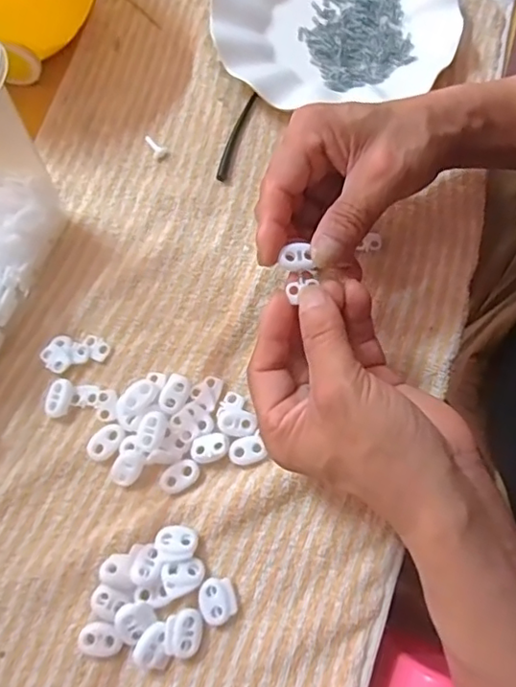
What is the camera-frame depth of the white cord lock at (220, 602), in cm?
30.4
